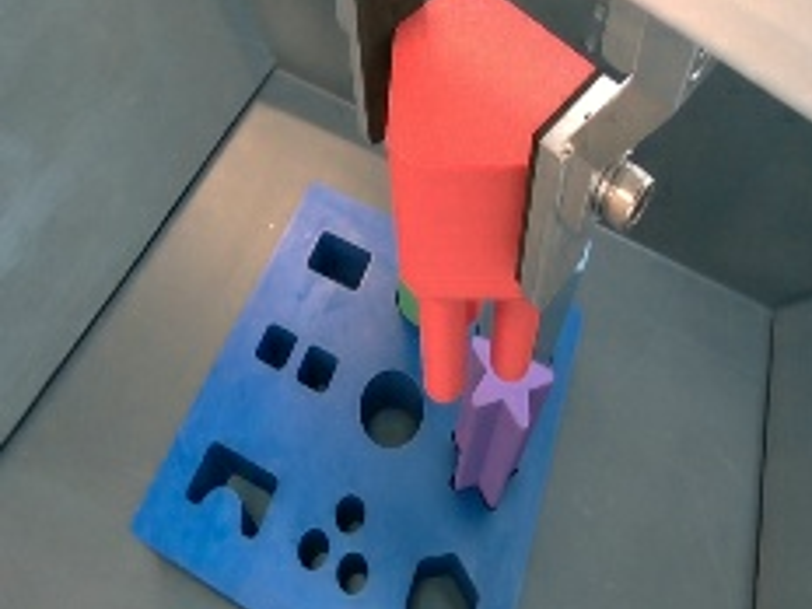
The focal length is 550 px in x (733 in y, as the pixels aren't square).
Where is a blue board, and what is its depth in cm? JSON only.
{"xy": [306, 481], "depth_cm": 34.4}
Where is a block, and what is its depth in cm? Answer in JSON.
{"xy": [474, 78], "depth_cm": 12.9}
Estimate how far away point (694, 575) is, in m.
0.382
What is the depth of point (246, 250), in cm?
47.1
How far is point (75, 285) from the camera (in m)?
0.424
